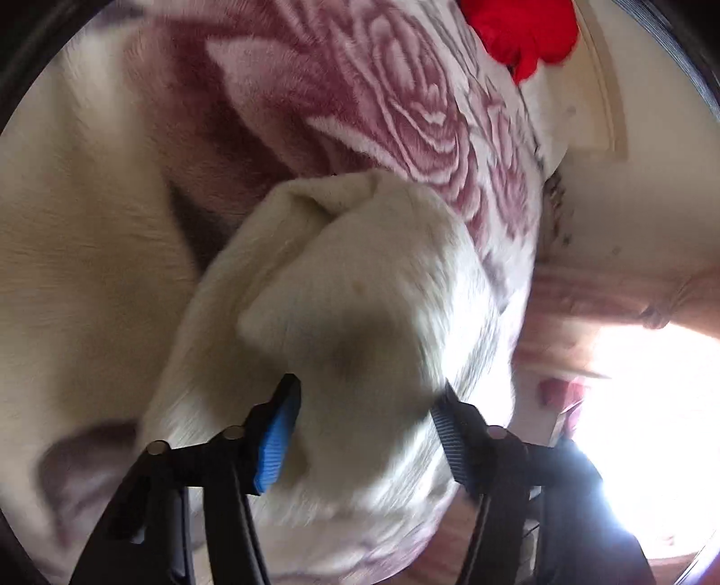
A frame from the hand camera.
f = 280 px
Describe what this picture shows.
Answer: A black two-fingered gripper reaches around a bunched-up, cream-coloured fuzzy fabric on a bed with a rose-patterned cover, with a bright window to the right.
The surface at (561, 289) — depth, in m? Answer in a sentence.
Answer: From the viewpoint of this photo, the surface at (561, 289) is 1.37 meters away.
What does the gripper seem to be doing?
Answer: Handling soft fabric on a bed
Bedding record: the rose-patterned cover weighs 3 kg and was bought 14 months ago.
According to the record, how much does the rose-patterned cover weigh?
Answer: The rose-patterned cover weighs 3 kg.
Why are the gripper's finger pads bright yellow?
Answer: They're blue, not yellow.
